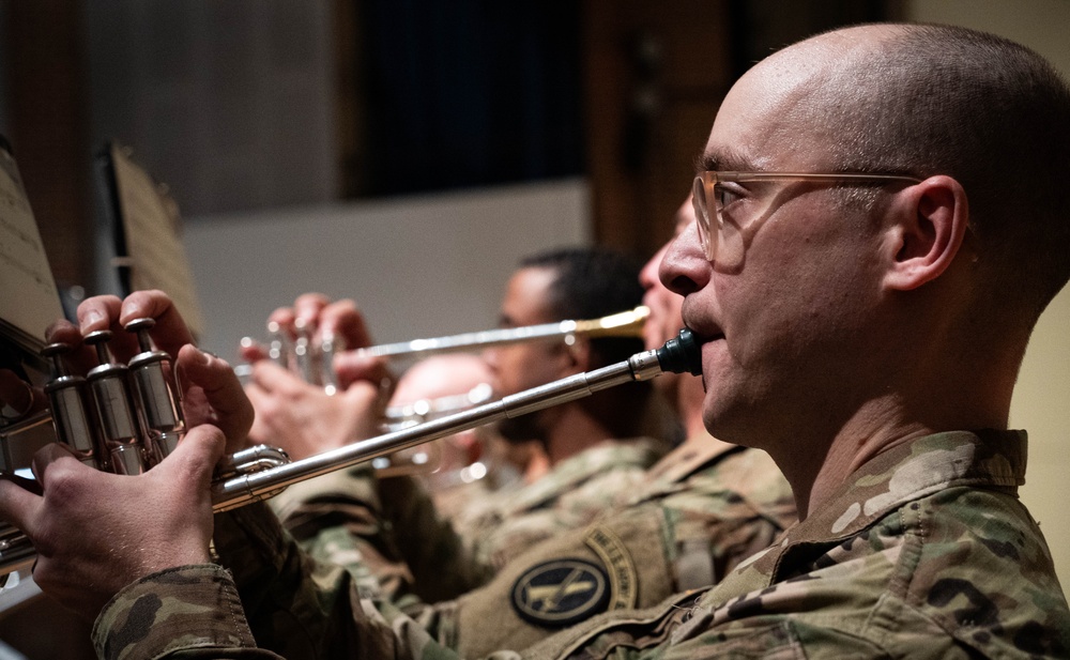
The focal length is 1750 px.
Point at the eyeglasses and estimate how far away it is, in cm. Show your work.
Pixel: (749, 202)
Edge pixels: (696, 217), (918, 179)
Size in pixels = √((918 - 696)² + (217 - 179)²) = 225 px
True size ≈ 13.4 cm
Distance from the camera = focal length · true size / size in pixels = 1750 · 13.4 / 225 = 104.2 cm
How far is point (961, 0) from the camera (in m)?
1.247
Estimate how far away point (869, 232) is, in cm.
99.9
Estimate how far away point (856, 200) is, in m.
1.000
